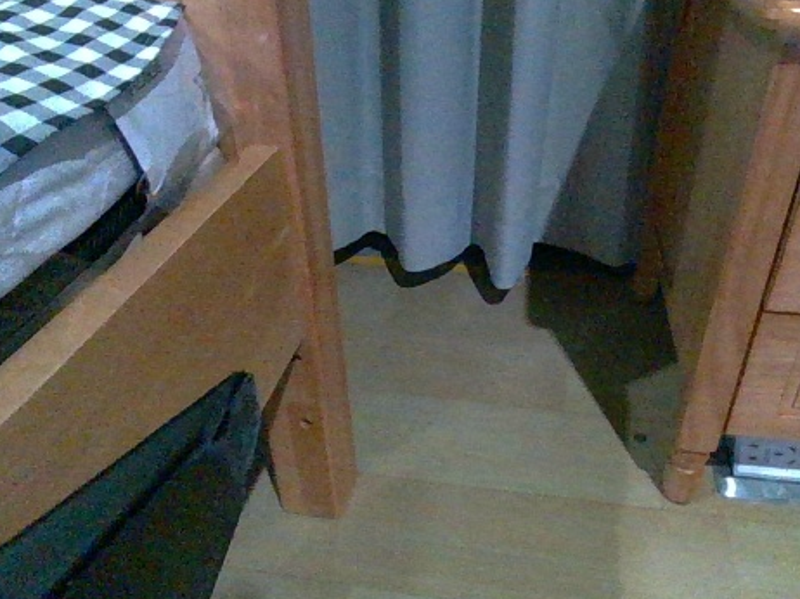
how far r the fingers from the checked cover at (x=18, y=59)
Approx. 32.8 centimetres
